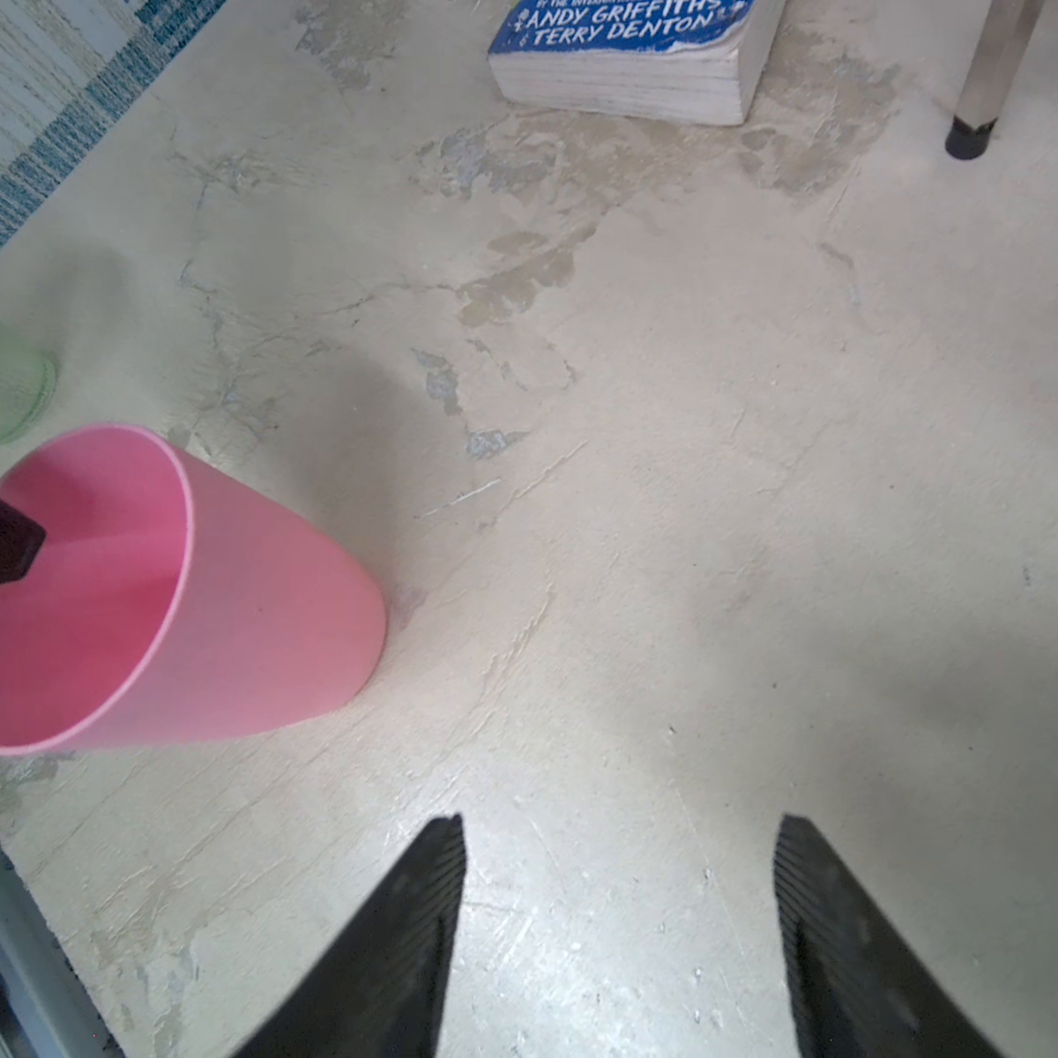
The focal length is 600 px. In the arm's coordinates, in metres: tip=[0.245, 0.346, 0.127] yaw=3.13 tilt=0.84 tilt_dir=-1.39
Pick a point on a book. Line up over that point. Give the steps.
Book: at (666, 60)
Spot straight below the gripper: (684, 807)
Gap right in the picture: about 0.008 m (measured in the arm's xy plane; from this camera angle, the point appears left of the landing spot)
Gap up in the picture: about 0.277 m
Picture right, in the arm's axes = (cos(yaw), sin(yaw)) = (cos(3.13), sin(3.13)) = (-1.000, 0.012)
Picture up, in the arm's axes = (-sin(yaw), cos(yaw)) = (-0.012, -1.000)
Move = gap right * picture right + gap up * picture up = 0.008 * (-1.000, 0.012) + 0.277 * (-0.012, -1.000) = (-0.011, -0.277) m
New position = tip + move = (0.245, 0.346) + (-0.011, -0.277) = (0.234, 0.069) m
Distance to move = sqrt((-0.011)^2 + (-0.277)^2) = 0.277 m
Lined up before the move (within 0.02 m)? 0.277 >= 0.02, so no
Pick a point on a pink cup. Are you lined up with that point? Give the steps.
Pink cup: at (189, 622)
Spot straight below the gripper: (684, 807)
Gap right in the picture: about -0.108 m
Gap up in the picture: about 0.043 m
Picture right, in the arm's axes = (cos(yaw), sin(yaw)) = (cos(3.13), sin(3.13)) = (-1.000, 0.012)
Picture up, in the arm's axes = (-sin(yaw), cos(yaw)) = (-0.012, -1.000)
Move = gap right * picture right + gap up * picture up = -0.108 * (-1.000, 0.012) + 0.043 * (-0.012, -1.000) = (0.107, -0.044) m
New position = tip + move = (0.245, 0.346) + (0.107, -0.044) = (0.352, 0.302) m
Distance to move = sqrt(0.107^2 + (-0.044)^2) = 0.116 m
Lined up (within 0.02 m)? 0.116 >= 0.02, so no
